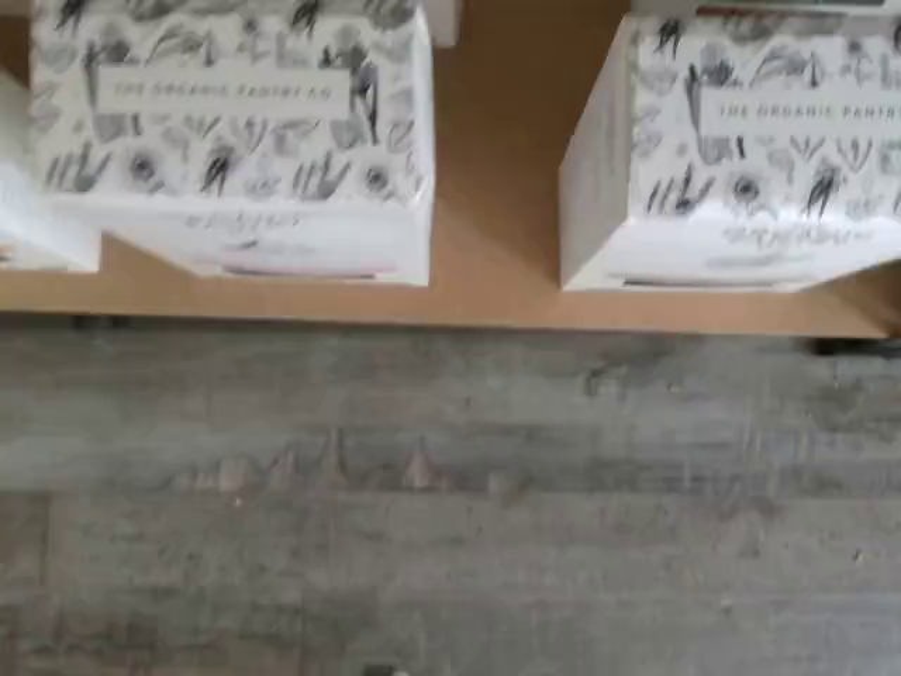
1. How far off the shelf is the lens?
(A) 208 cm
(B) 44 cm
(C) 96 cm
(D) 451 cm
(B)
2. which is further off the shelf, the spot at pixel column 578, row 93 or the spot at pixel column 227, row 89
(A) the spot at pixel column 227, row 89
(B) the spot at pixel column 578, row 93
(A)
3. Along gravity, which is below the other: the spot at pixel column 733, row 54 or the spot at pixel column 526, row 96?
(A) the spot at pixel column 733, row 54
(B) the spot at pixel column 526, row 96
(B)
